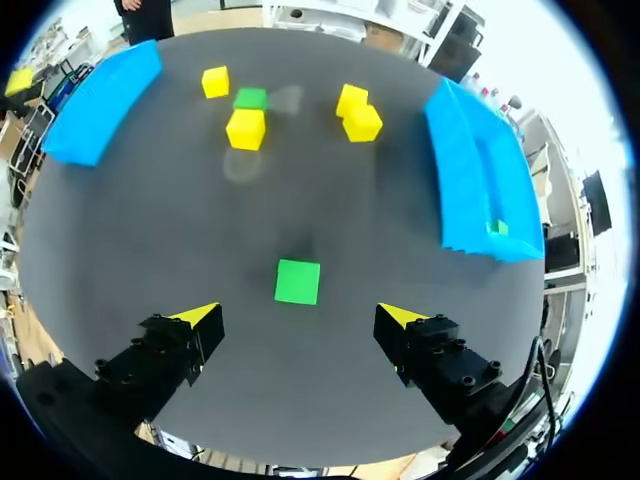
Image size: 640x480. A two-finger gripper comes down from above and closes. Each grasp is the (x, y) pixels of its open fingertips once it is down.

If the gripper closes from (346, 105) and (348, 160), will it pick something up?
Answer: No

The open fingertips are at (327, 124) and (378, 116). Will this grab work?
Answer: Yes

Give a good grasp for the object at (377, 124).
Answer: [[320, 100], [376, 108]]

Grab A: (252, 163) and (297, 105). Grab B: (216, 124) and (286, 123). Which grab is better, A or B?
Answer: B

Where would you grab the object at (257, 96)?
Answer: [[225, 123], [276, 121]]

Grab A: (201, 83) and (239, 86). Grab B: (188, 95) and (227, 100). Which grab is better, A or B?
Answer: A

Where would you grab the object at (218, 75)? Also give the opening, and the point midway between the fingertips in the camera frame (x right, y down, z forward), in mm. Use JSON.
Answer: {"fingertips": [[199, 90], [237, 82]], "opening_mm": 54, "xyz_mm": [-116, -192, 207]}

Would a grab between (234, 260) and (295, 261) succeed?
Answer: No

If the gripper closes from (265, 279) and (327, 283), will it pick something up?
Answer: Yes

